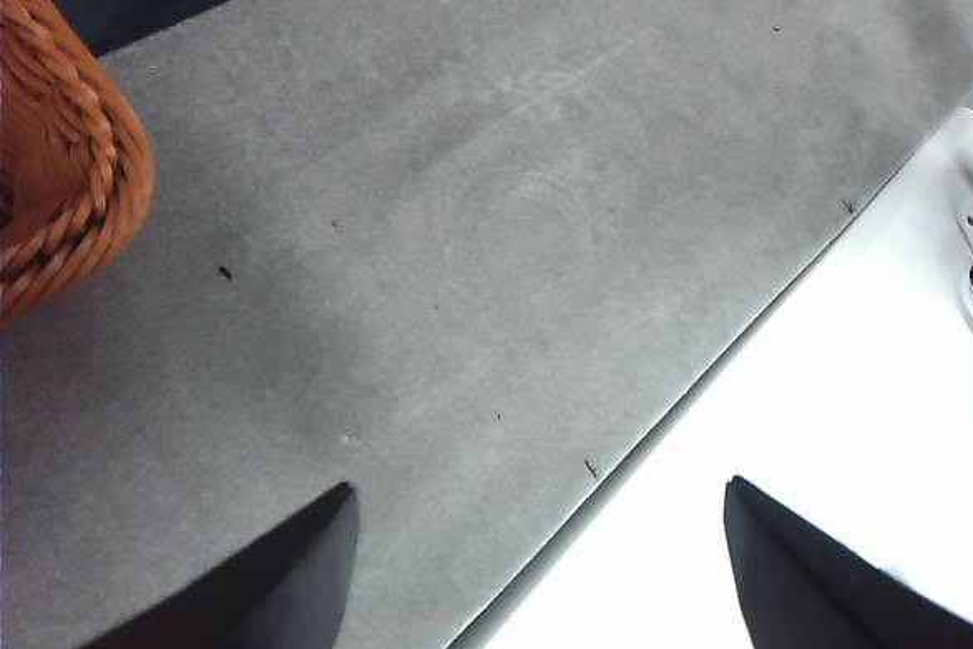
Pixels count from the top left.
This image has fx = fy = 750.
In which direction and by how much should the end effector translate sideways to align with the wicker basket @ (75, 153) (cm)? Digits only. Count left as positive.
12.7
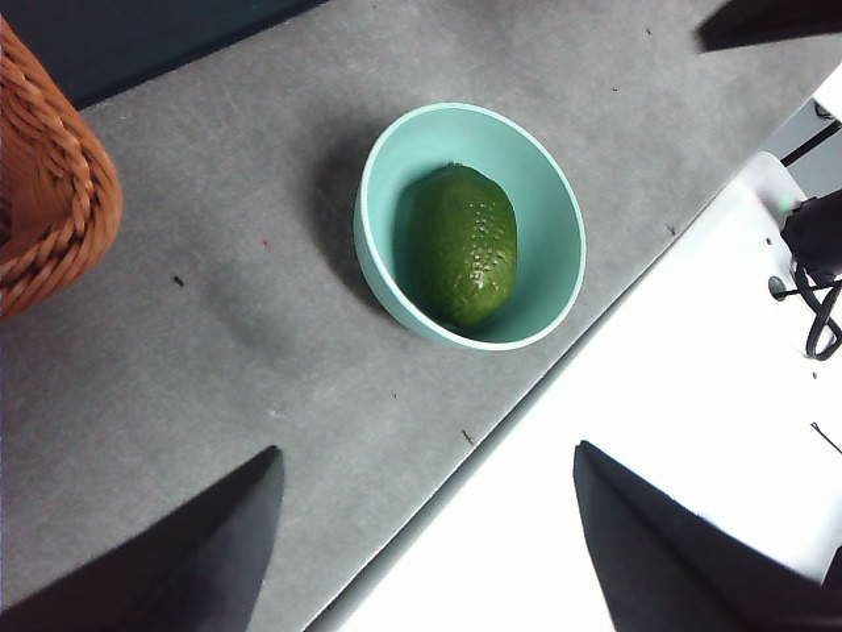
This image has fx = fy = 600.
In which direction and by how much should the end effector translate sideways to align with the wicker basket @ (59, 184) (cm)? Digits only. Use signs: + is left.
12.7
